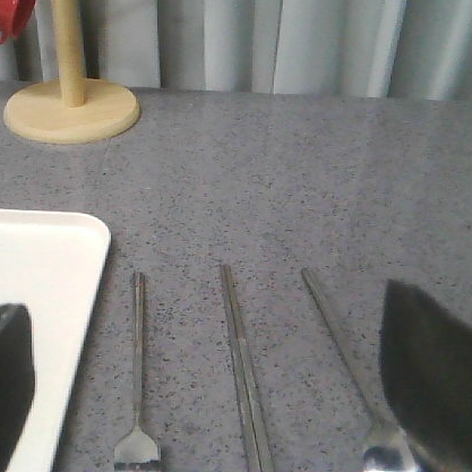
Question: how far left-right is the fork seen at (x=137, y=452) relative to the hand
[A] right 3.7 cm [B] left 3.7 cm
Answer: B

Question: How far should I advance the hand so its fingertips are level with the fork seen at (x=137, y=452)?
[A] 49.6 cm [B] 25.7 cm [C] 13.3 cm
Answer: C

